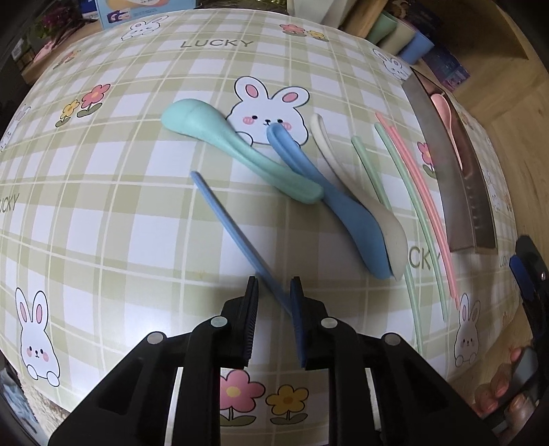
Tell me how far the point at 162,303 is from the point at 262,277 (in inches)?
2.69

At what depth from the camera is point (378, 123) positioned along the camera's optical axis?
190 millimetres

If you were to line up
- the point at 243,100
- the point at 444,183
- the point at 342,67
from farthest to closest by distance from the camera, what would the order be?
the point at 342,67, the point at 444,183, the point at 243,100

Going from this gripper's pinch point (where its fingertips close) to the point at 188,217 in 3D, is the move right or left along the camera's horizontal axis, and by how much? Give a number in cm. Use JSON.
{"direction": "left", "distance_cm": 5.6}

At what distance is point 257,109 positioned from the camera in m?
0.16

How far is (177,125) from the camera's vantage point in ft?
0.44

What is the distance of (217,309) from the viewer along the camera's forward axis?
4.83 inches

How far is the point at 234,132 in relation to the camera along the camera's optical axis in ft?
0.48

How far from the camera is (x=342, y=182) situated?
159 mm

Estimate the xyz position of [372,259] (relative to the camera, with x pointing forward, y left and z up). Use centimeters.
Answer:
(13.6, -7.0, -2.2)

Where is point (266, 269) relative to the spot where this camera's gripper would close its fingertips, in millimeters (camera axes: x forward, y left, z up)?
(4, 4, 8)

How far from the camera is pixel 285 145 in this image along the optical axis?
147 mm

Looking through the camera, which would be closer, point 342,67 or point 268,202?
point 268,202

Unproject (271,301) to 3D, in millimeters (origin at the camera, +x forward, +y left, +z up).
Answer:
(131, 1, -47)

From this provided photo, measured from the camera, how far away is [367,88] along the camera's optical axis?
0.21m

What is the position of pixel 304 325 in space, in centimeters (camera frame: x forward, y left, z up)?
(7.5, -1.2, -3.7)

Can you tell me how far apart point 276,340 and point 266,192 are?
0.10 metres

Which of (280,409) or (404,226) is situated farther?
(404,226)

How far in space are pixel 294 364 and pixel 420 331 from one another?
0.420ft

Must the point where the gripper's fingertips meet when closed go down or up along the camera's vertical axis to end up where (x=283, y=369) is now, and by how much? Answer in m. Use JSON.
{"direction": "down", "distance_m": 0.061}

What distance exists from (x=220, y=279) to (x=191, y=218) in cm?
4.4

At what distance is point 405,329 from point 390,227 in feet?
0.32

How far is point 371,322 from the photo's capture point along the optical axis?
14.0 cm

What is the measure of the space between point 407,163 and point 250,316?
0.21 metres

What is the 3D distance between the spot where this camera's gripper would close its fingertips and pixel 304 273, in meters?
0.02

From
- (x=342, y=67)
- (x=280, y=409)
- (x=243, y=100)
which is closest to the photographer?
(x=280, y=409)

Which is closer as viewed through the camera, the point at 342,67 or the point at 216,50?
the point at 216,50
